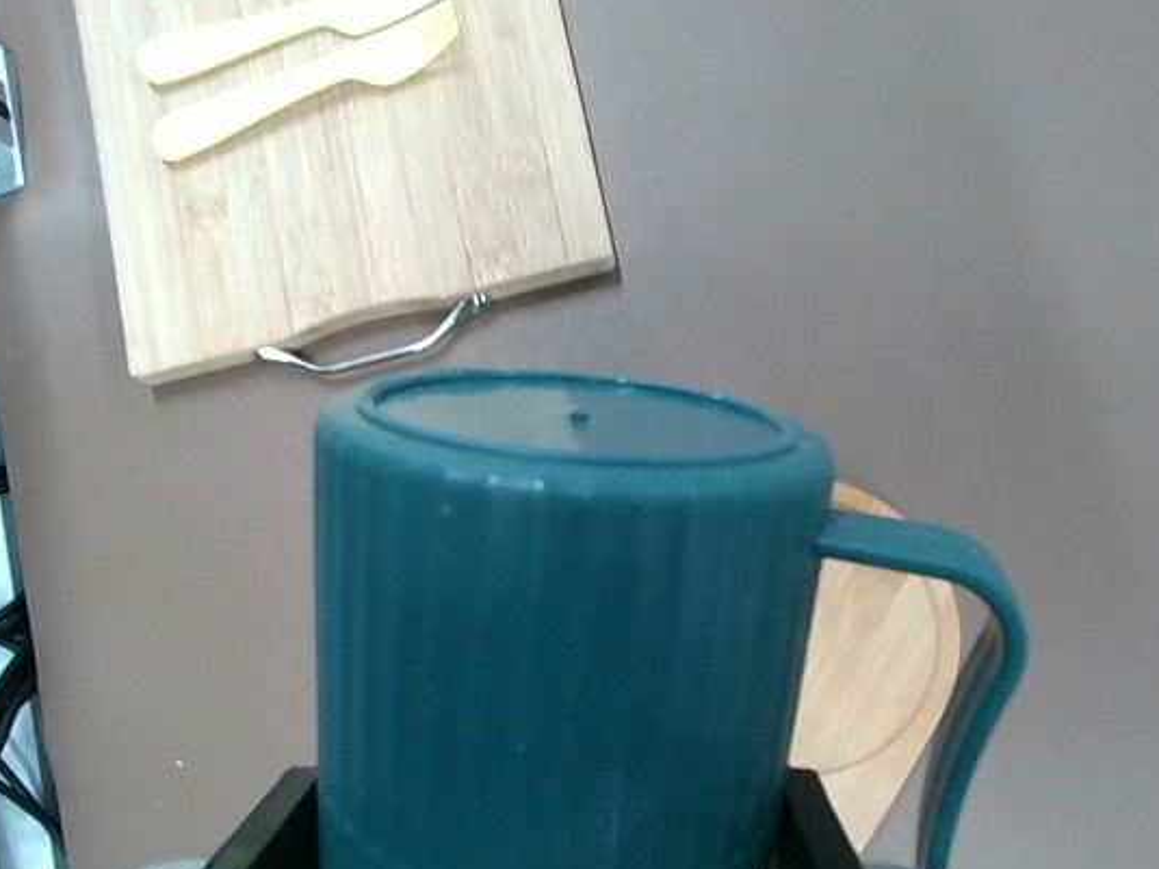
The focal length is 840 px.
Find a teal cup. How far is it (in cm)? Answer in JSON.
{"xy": [568, 560], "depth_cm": 10.0}
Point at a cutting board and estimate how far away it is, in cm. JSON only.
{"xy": [367, 206], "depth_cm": 39.6}
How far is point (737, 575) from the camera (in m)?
0.106
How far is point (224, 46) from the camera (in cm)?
40.5
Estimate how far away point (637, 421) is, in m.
0.121
